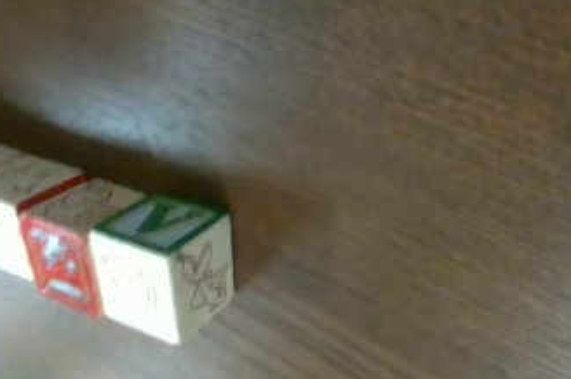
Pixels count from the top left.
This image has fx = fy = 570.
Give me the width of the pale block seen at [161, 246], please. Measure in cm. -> Around 3.9 centimetres across.
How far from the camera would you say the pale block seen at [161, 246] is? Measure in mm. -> 150 millimetres, roughly.
